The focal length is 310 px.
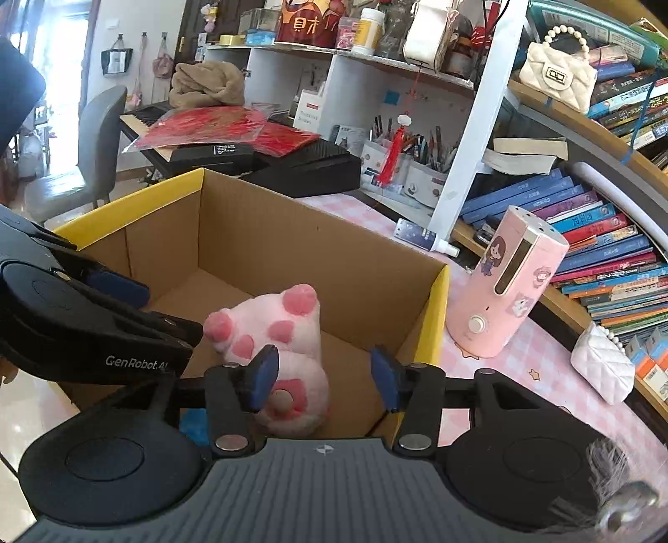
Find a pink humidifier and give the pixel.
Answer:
(507,288)

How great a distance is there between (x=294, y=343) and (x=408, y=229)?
1.241ft

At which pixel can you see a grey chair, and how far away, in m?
(96, 155), 0.962 m

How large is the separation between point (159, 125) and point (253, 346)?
2.576ft

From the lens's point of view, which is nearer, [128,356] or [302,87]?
[128,356]

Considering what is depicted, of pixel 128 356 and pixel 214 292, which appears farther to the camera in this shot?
pixel 214 292

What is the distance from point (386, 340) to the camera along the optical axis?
0.885ft

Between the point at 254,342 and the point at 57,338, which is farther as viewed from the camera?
the point at 254,342

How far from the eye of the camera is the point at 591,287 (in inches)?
15.97

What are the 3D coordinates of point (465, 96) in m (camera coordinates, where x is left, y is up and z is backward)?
(-0.369, 0.471, -0.651)

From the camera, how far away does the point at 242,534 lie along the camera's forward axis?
33 mm

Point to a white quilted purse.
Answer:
(603, 368)

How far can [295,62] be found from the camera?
36.96 inches

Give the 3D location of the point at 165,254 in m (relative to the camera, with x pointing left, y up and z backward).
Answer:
(0.149, 0.022, -0.269)

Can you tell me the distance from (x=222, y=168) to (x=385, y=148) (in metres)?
0.414

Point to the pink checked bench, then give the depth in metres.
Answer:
(538,376), 0.321 metres

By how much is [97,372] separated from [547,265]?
346 mm

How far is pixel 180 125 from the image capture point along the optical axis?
0.692 meters

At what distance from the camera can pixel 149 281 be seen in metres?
0.262

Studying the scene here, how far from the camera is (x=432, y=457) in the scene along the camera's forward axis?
5.3 centimetres

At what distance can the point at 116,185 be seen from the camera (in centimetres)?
198.7
